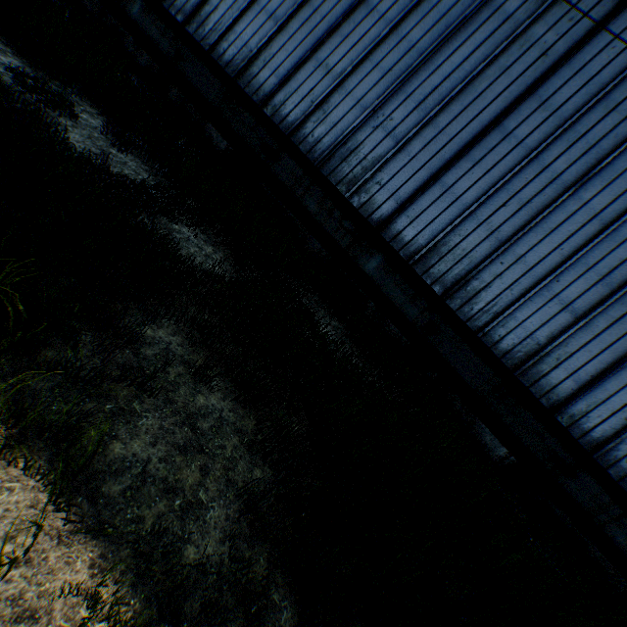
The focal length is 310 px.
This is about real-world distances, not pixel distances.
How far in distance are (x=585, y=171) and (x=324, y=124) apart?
7.62m

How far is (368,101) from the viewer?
984 cm

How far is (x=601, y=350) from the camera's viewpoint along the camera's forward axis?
28.1ft

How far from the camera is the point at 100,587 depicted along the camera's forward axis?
1943mm

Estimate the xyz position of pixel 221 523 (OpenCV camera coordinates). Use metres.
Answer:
(-0.79, 1.82, 2.71)

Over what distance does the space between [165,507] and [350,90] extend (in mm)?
11641

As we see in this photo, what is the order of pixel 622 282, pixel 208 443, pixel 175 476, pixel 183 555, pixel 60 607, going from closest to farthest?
pixel 60 607, pixel 183 555, pixel 175 476, pixel 208 443, pixel 622 282

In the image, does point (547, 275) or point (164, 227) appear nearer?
point (164, 227)

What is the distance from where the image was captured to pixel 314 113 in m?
10.2

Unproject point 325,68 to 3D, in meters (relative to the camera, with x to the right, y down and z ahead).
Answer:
(0.39, -7.91, 10.11)

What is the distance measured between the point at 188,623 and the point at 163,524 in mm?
635

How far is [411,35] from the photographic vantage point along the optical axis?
9.61 metres

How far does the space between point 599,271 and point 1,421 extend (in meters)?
12.0

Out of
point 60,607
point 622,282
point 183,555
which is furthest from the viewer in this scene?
point 622,282

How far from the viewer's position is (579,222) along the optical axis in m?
8.70

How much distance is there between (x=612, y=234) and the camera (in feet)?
28.0

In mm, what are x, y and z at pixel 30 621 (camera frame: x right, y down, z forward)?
(-1511, 1647, 1676)

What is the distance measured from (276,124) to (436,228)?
6181 millimetres

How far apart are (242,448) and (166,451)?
848 millimetres

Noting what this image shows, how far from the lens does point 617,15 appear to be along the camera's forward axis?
857cm

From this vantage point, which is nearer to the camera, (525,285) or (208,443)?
(208,443)

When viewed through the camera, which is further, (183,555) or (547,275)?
(547,275)

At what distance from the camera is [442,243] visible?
939cm
